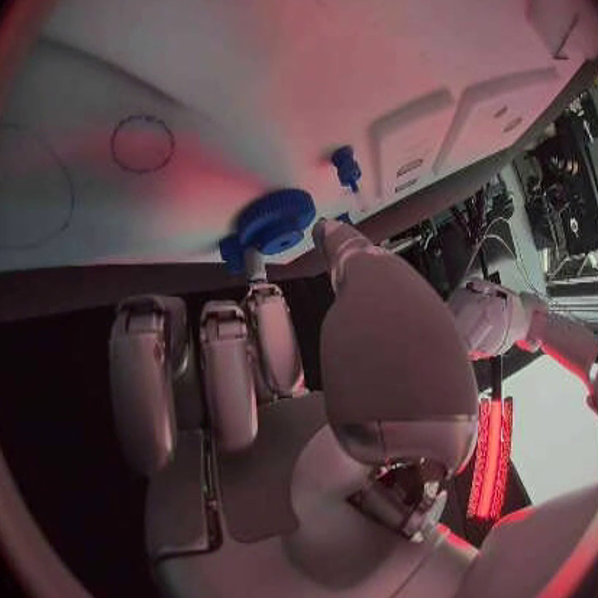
Input: Estimate the true distance between point (288, 126) and point (296, 230). (Unit: millimeters)
Output: 68 mm
Input: Tell me the distance from the viewpoint to point (393, 77). (Unit: millimeters)
Output: 56 mm
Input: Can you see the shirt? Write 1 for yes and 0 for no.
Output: 0
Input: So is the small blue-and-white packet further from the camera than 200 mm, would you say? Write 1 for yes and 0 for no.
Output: I can't see the small blue-and-white packet here.
Input: What's the straight distance from point (246, 215) over to the blue gear at pixel (270, 223) in millimeters?
Output: 16 mm
